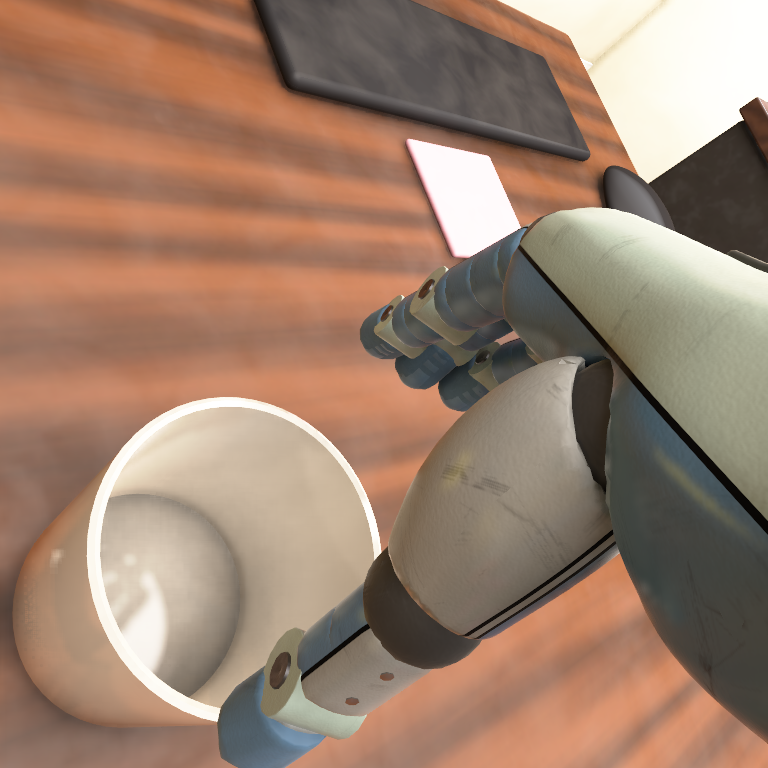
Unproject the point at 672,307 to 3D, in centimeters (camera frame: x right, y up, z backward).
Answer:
(3.1, 0.8, -7.2)

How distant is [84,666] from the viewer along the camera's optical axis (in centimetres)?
17.6

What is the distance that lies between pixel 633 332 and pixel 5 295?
267 mm

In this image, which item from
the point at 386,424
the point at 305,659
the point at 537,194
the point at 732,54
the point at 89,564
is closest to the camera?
the point at 305,659

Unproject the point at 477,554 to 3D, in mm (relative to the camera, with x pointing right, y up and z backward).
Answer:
(11, -21, -81)

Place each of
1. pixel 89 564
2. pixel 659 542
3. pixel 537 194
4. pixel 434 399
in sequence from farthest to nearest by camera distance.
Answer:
pixel 537 194
pixel 434 399
pixel 89 564
pixel 659 542

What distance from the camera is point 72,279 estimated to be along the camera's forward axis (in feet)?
0.950

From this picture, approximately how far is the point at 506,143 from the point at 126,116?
0.364 m

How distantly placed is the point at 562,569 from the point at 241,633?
0.212m

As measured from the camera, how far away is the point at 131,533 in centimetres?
25.7

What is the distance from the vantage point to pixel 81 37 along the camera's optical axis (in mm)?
346

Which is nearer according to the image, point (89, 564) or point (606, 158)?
point (89, 564)

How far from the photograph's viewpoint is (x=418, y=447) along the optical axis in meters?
0.380

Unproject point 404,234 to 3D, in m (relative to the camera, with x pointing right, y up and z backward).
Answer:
(0.014, 0.101, -0.452)

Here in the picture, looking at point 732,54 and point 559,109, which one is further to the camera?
point 732,54

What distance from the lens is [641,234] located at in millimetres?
93

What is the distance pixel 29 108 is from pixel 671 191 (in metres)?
1.395

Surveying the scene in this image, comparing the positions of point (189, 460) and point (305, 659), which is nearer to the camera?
point (305, 659)

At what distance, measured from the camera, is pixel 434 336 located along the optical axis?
15.7 cm

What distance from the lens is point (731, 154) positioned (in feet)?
4.394

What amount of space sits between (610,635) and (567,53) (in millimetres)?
676

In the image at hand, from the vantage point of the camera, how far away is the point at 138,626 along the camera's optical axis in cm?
24.5

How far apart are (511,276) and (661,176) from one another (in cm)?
151.8
